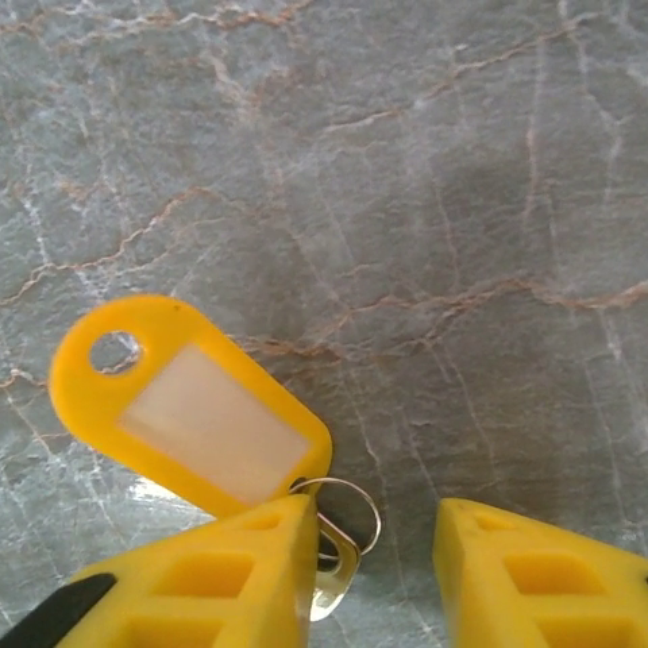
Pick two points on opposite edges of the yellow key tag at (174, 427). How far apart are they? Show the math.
Real size ~ 2.4 cm
Edges: (136, 471), (242, 350)
Apparent size = sqrt((242 - 136)**2 + (471 - 350)**2) = 161 px
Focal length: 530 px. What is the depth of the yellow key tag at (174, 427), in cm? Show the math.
Depth = focal length * real size / apparent size = 530 * 2.4 / 161 = 7.9 cm
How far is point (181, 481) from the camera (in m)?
0.082
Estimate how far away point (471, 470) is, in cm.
9.1
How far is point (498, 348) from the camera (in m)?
0.087
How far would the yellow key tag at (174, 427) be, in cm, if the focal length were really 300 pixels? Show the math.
Depth = focal length * real size / apparent size = 300 * 2.4 / 161 = 4.5 cm
